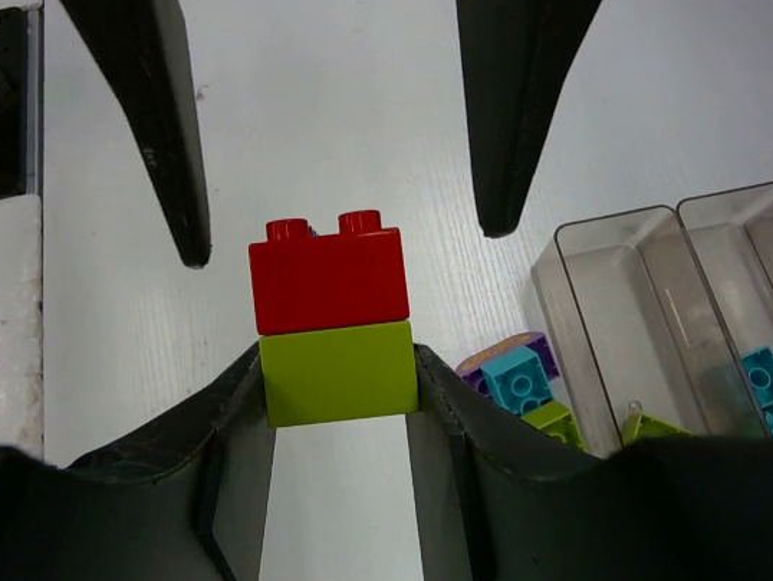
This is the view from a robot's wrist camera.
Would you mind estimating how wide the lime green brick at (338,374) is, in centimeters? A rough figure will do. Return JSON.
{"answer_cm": 2}
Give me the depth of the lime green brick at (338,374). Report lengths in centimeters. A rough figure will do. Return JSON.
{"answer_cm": 12}
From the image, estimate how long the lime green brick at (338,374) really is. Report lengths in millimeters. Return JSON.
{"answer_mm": 31}
